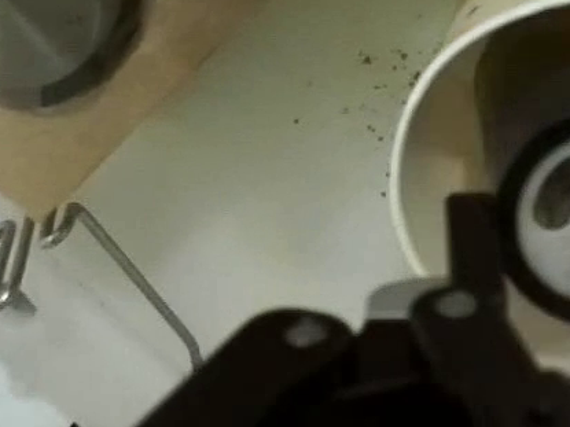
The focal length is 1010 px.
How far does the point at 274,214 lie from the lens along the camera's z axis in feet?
1.142

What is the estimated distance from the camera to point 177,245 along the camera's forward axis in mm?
360

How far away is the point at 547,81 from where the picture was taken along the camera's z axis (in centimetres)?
16.8

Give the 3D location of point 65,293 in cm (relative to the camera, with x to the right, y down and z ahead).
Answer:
(-7.8, 2.8, 38.2)

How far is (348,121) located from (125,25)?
0.105 meters

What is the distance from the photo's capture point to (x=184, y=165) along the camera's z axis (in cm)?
34.2

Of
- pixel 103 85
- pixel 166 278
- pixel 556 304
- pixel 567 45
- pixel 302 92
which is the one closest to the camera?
pixel 556 304

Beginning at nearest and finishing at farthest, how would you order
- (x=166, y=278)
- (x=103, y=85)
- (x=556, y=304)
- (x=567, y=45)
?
(x=556, y=304)
(x=567, y=45)
(x=103, y=85)
(x=166, y=278)

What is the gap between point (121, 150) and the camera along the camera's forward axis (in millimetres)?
343

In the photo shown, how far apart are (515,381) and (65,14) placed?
15.5cm

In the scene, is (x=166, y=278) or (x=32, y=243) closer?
(x=32, y=243)

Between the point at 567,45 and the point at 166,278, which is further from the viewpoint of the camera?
the point at 166,278

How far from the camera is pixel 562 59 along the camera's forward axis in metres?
0.176

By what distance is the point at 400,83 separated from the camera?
1.034ft

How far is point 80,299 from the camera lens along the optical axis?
38.2 centimetres

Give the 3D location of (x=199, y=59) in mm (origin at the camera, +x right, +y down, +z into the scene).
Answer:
(-20, -37, 242)

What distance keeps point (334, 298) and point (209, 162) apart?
0.067 metres

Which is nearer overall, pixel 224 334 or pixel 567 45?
pixel 567 45

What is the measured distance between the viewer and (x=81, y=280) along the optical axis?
0.377m

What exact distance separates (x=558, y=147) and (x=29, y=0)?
0.417 feet

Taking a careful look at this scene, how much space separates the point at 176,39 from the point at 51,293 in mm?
170

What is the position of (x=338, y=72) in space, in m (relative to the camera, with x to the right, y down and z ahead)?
(0.017, -0.045, 0.317)

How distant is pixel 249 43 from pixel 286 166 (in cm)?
4.5
